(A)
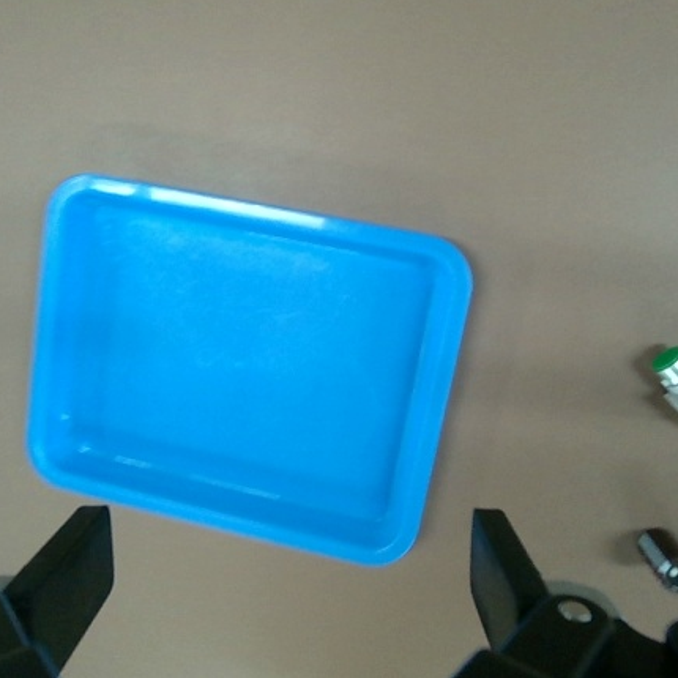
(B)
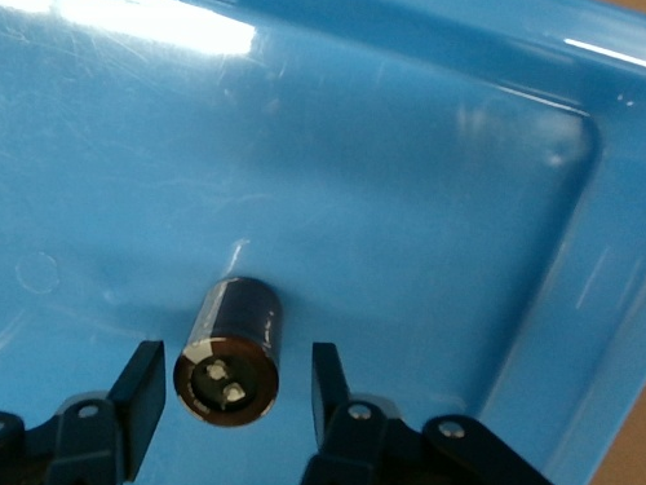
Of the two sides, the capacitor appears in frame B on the left.
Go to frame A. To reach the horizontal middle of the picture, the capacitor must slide left.
